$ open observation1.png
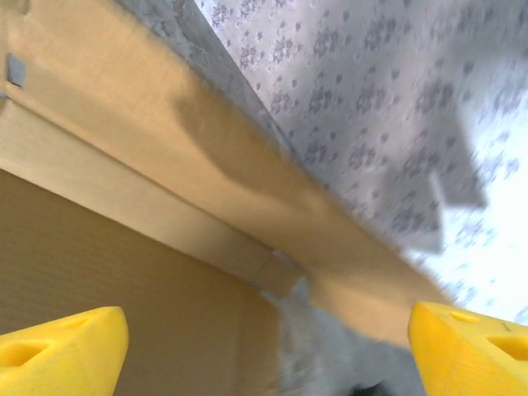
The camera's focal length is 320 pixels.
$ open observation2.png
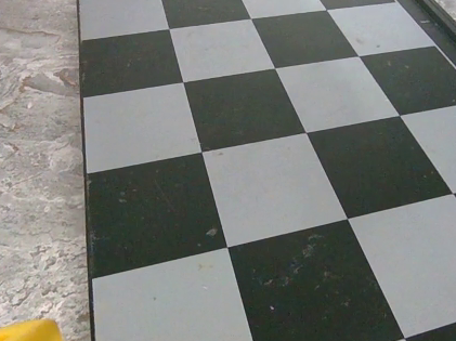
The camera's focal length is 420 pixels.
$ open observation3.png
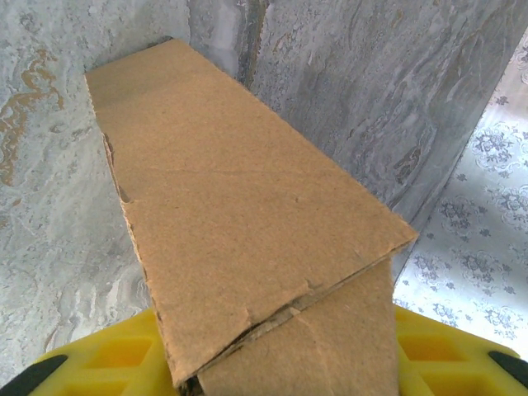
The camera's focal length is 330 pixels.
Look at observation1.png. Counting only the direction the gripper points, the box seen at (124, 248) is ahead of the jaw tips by 0.172 m.
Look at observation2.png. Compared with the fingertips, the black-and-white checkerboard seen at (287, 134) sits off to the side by 0.007 m right.
